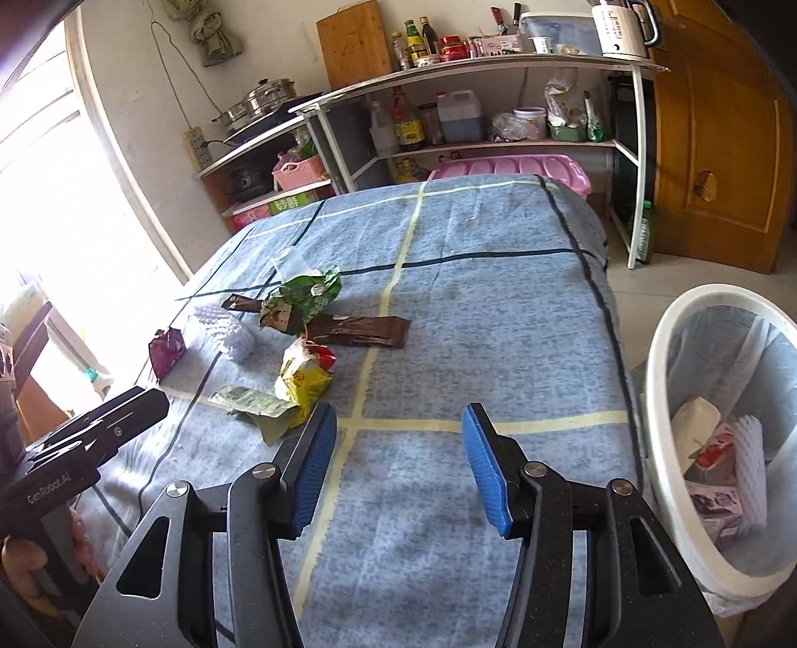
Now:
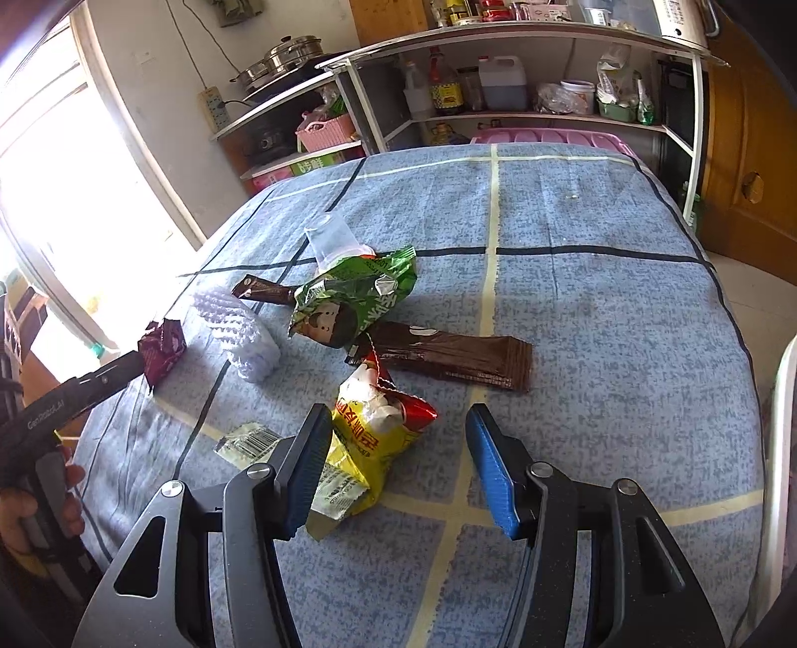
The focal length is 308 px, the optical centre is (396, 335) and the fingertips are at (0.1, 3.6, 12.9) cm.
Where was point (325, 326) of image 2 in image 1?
[283, 320]
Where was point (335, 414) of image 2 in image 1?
[283, 367]
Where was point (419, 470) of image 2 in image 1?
[333, 399]
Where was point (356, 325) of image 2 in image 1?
[303, 319]
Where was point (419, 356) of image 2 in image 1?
[336, 330]
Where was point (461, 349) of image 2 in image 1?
[362, 325]
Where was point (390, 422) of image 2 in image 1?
[311, 364]
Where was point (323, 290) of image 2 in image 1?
[278, 293]
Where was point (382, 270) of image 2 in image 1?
[319, 282]
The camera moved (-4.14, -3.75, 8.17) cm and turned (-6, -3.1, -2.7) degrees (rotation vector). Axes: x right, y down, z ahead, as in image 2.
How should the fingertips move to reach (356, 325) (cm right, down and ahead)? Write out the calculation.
Match in image 1: (303, 319)
Lens distortion: small
Corrected for the turn = (303, 319) rotated by (6, 3.1, 2.7) degrees = (322, 283)
Parallax in y = 283 - 325 = -42 px
Pixels from centre = 283 - 335 = -52 px
Depth = (focal length · move down - pixels from centre · move ahead) / parallax = (308 · (-3.75) - (-52) · 8.17) / (-42) = (-1155 - (-424.84)) / (-42) = -730.16 / (-42) = 17.4 cm
Right of the camera = (x - centre x) · depth / focal length = (356 - 396) · 17.4 / 308 = -2.3 cm
Down from the camera = (y - centre y) · depth / focal length = (325 - 335) · 17.4 / 308 = -0.6 cm
From the fingertips = (right, down, depth) - fingertips = (-2.3, -0.6, 17.4) - (0.1, 3.6, 12.9) = (-2.4, -4.2, 4.5) cm
If I closed now, would that point be between the fingertips? no
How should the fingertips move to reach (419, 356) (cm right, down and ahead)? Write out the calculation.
Match in image 1: (336, 330)
Lens distortion: small
Corrected for the turn = (336, 330) rotated by (6, 3.1, 2.7) degrees = (354, 295)
Parallax in x = 354 - 419 = -65 px
Pixels from centre = 354 - 396 = -42 px
Depth = (focal length · move right - pixels from centre · move ahead) / parallax = (308 · (-4.14) - (-42) · 8.17) / (-65) = (-1275.12 - (-343.14)) / (-65) = -931.98 / (-65) = 14.3 cm
Right of the camera = (x - centre x) · depth / focal length = (419 - 396) · 14.3 / 308 = 1.1 cm
Down from the camera = (y - centre y) · depth / focal length = (356 - 335) · 14.3 / 308 = 1.0 cm
From the fingertips = (right, down, depth) - fingertips = (1.1, 1.0, 14.3) - (0.1, 3.6, 12.9) = (1.0, -2.6, 1.4) cm
If I closed now, would that point be between the fingertips? no
